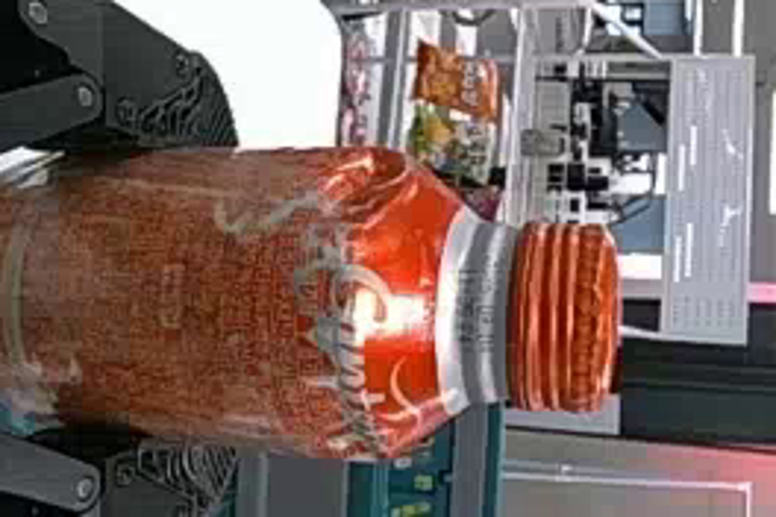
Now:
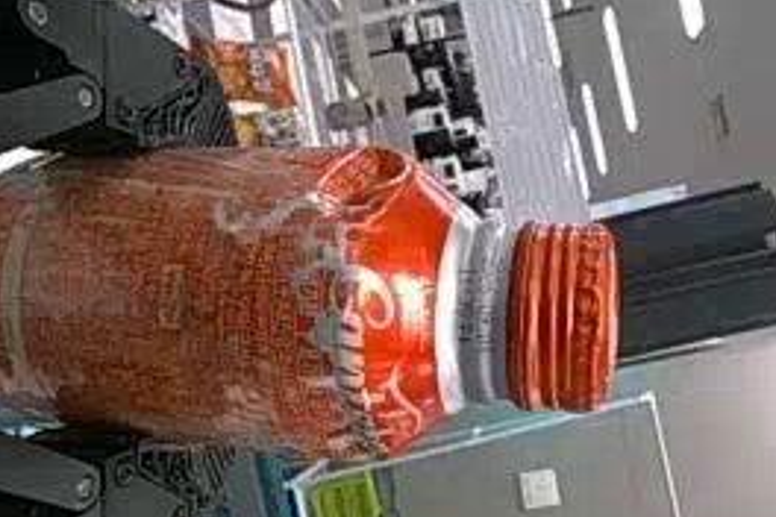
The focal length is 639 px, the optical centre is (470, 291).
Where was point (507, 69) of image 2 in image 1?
[701, 134]
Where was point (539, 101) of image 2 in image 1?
[720, 170]
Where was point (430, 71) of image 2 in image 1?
[582, 106]
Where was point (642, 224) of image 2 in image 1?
out of view
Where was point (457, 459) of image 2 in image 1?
[538, 489]
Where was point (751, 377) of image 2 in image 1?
out of view
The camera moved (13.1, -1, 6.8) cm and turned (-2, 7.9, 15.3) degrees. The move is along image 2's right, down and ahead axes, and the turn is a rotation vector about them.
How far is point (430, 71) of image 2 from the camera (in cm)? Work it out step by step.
Match in image 1: (582, 106)
Lens distortion: small
Without the rotation = (582, 106) rotated by (2, -7.9, -15.3) degrees = (439, 72)
Disparity in x = 439 - 430 = 9 px, too small to triangulate
Depth ≈ 873.6 cm
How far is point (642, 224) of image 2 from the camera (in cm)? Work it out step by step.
Match in image 1: out of view, so can't triangulate
Depth ≈ 151.8 cm
